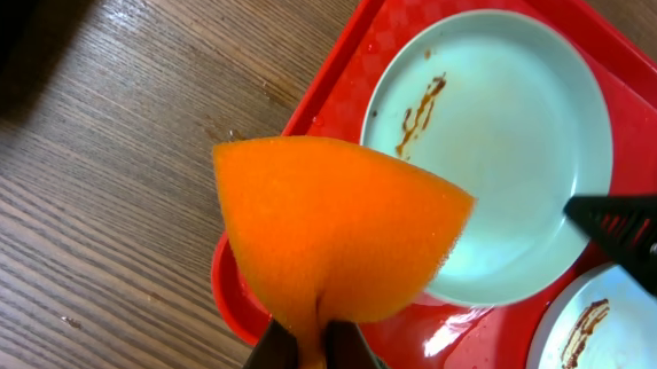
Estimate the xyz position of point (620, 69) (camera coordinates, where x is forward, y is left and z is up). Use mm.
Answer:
(281, -216, 85)

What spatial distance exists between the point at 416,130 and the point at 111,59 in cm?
18.8

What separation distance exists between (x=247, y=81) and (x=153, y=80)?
2.11 inches

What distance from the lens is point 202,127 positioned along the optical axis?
0.22 meters

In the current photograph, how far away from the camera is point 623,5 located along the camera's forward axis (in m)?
0.29

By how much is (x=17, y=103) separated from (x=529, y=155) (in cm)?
32.0

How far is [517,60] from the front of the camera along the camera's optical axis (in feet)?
0.85

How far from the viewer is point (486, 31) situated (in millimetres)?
249

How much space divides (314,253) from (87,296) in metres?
0.18

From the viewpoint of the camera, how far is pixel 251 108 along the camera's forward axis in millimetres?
224

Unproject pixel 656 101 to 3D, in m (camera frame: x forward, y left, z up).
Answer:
(0.292, -0.251, 0.064)

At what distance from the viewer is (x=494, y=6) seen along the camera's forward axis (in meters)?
0.26

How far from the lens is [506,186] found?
0.869ft

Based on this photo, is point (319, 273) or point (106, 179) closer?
point (319, 273)

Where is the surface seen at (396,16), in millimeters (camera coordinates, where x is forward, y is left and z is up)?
(243, -44, 109)

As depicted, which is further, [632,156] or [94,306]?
[632,156]

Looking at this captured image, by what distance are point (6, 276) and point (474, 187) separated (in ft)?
0.94

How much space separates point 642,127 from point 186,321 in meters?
0.36

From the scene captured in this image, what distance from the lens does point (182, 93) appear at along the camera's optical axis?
0.21 metres

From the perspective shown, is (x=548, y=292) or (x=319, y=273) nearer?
(x=319, y=273)

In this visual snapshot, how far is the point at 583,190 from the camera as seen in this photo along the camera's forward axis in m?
0.28

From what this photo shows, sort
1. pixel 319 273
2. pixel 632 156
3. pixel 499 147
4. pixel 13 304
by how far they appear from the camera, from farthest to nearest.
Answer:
pixel 632 156
pixel 499 147
pixel 13 304
pixel 319 273

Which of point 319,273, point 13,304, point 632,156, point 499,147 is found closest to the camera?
point 319,273
